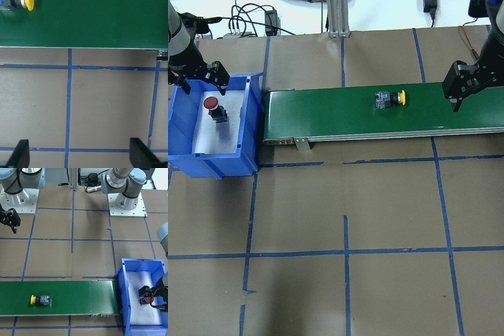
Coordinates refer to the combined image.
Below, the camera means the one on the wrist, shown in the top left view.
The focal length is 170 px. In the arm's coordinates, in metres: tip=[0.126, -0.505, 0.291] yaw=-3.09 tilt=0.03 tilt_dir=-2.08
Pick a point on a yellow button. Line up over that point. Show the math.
Yellow button: pixel (16, 2)
Going straight down, the gripper lands at: (69, 93)
Offset right in the picture ≈ -0.104 m
Offset up in the picture ≈ 0.203 m
Picture right, in the arm's axes = (cos(yaw), sin(yaw)) = (cos(-3.09), sin(-3.09)) = (-0.999, -0.052)
Picture up, in the arm's axes = (-sin(yaw), cos(yaw)) = (0.052, -0.999)
Move = offset right * picture right + offset up * picture up = -0.104 * (-0.999, -0.052) + 0.203 * (0.052, -0.999) = (0.114, -0.197) m
Target = tip + move = (0.126, -0.505) + (0.114, -0.197) = (0.240, -0.702) m
Length of the move = sqrt(0.114^2 + (-0.197)^2) = 0.228 m
Lined up to begin with (within 0.02 m)? 0.228 >= 0.02, so no
